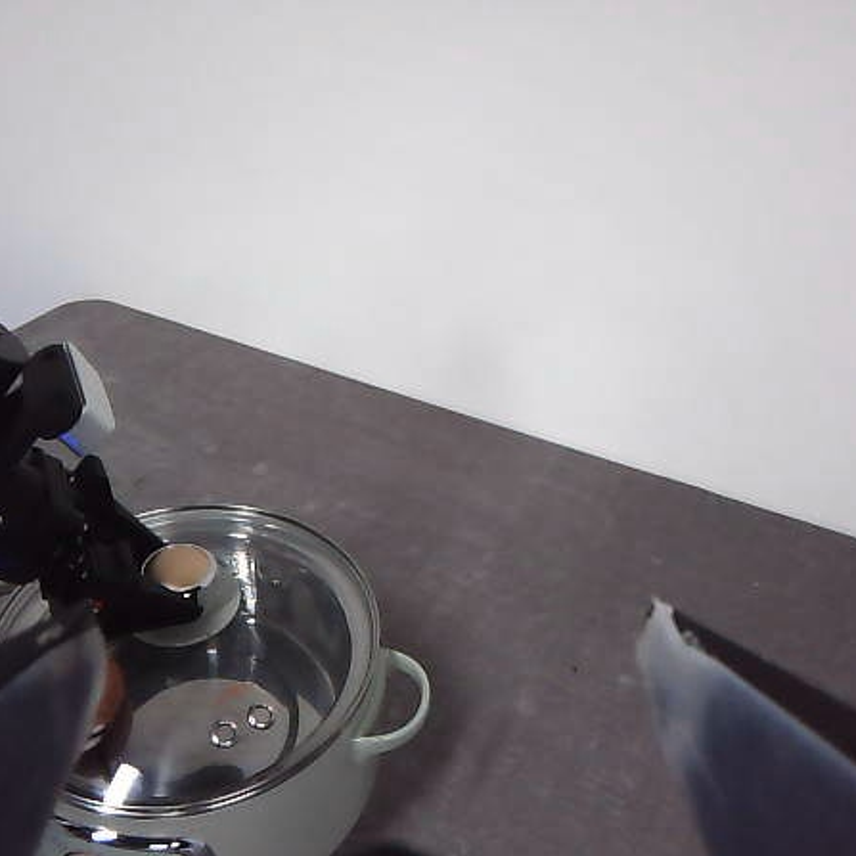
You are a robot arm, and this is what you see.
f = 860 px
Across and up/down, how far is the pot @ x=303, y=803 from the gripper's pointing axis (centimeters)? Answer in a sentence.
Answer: The alignment correction needed for the pot @ x=303, y=803 in the end effector's frame is 3.9 centimeters to the left and 27.8 centimeters down.
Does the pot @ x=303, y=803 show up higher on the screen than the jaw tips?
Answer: No.
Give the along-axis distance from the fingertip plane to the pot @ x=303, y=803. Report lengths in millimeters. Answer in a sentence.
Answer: The approach depth from the fingertips to the pot @ x=303, y=803 is about 260 millimeters.
